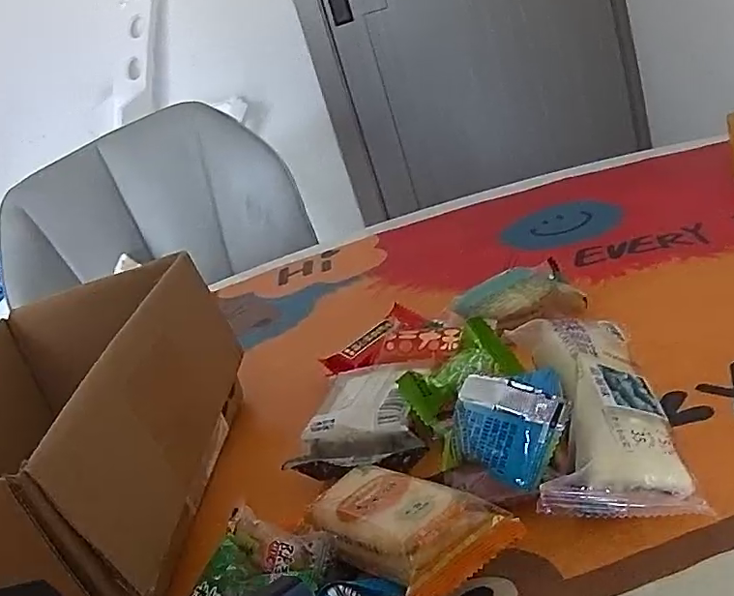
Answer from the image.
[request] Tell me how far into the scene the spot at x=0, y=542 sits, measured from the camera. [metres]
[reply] 0.246
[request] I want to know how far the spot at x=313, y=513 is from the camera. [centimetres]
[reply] 28.1
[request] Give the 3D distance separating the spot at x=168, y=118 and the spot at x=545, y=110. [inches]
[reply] 48.2
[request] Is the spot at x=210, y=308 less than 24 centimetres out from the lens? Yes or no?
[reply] no
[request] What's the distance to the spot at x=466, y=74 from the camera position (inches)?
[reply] 76.3
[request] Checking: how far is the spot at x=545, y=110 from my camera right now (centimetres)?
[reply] 197.8
